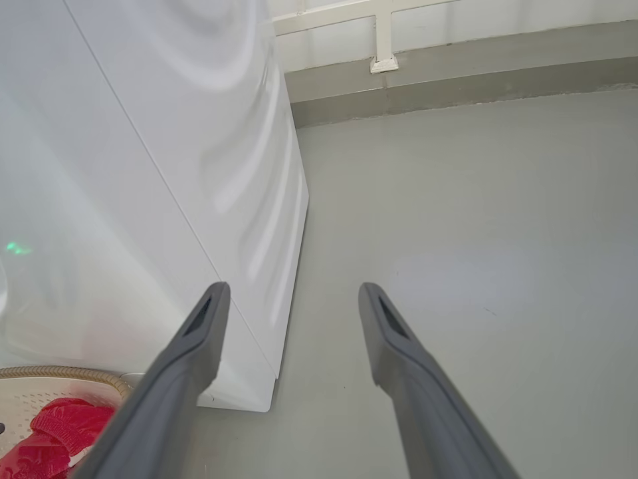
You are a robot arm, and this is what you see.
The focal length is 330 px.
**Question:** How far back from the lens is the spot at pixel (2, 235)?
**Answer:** 17.8 cm

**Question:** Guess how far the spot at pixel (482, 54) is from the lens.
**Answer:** 97.9 cm

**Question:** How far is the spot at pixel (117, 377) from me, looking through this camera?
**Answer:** 32.3 cm

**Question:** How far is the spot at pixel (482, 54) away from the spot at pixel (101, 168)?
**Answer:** 110.2 cm

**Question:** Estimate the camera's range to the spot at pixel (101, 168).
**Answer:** 15.1 cm

